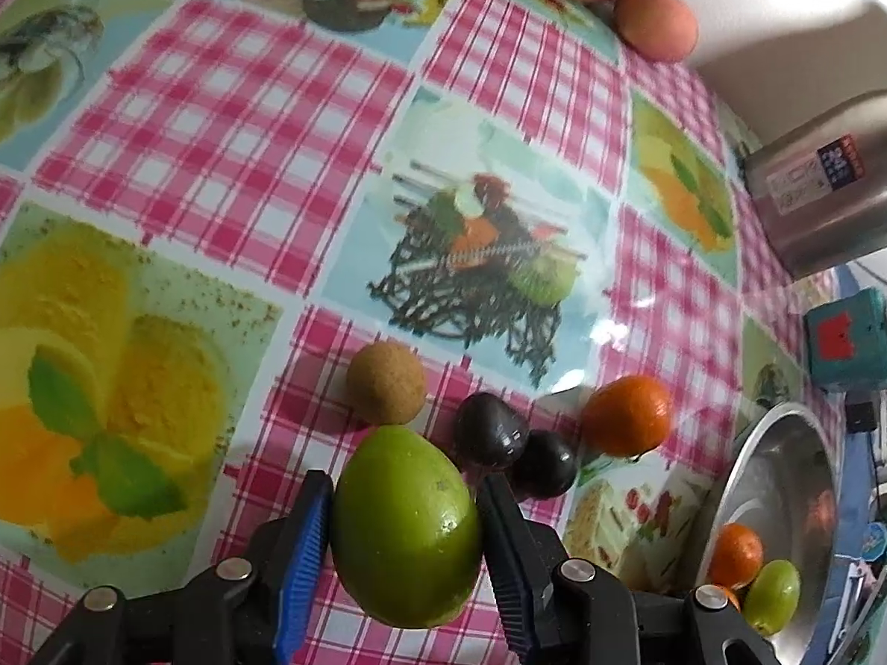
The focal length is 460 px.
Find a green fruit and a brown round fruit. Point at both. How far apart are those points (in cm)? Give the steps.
Green fruit: pixel (406, 539), depth ≈ 9.7 cm
Brown round fruit: pixel (385, 377), depth ≈ 13.6 cm
Difference across the image ≈ 3.5 cm
Depth difference = 13.6 - 9.7 = 3.9 cm
Total distance = √(difference across the image² + depth difference²) = √(3.5² + 3.9²) = 5.2 cm
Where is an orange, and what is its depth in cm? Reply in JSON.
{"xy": [625, 414], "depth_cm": 15.6}
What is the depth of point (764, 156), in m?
0.279
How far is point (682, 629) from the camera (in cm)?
6.2
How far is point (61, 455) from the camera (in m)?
0.117
